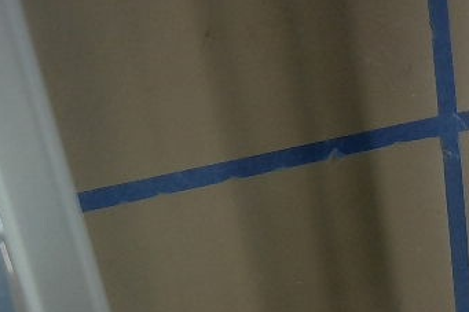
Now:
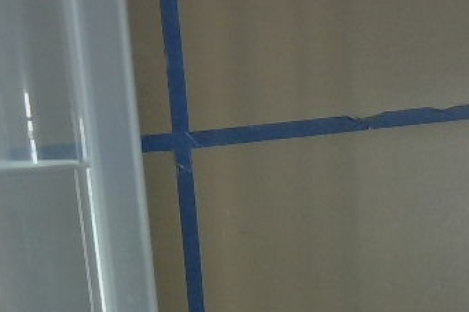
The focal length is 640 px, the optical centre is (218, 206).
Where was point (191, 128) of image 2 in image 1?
[458, 109]
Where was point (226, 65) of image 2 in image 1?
out of view
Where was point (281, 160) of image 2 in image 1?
out of view
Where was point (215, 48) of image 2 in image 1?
out of view
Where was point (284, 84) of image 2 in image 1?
out of view
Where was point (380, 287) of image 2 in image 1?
out of view
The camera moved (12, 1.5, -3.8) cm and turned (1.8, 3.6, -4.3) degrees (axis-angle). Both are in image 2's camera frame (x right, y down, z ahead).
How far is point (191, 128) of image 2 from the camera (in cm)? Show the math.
Match in image 1: (458, 109)
Lens distortion: small
Without the rotation = (458, 109) rotated by (-1.8, -3.6, 4.3) degrees = (418, 148)
Shift in x = 418 - 191 = 227 px
Pixels from centre = 418 - 218 = 200 px
Depth = (focal length · move right - pixels from centre · move ahead) / shift = (640 · 12 - 200 · (-3.8)) / 227 = (7680 - (-760)) / 227 = 8440 / 227 = 37.2 cm
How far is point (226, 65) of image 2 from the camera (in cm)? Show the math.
Match in image 1: out of view, so can't triangulate
Estimated depth ≈ 36.7 cm
